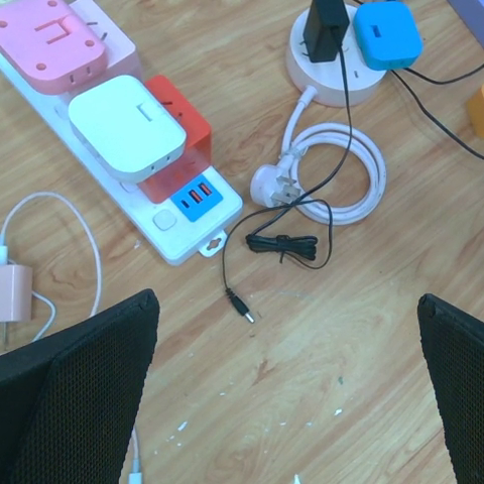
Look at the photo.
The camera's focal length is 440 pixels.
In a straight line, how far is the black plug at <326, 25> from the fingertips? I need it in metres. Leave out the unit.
0.297
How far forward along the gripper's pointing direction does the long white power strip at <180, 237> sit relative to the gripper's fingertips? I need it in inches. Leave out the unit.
5.7
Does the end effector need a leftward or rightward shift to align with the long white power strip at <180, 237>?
left
